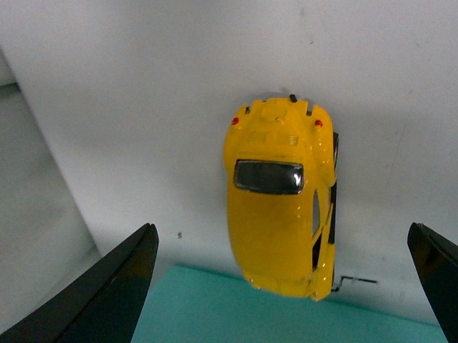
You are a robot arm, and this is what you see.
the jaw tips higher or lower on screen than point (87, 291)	higher
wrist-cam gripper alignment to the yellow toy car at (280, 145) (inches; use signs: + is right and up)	[+0.1, +0.8]
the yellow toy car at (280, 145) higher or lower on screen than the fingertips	higher
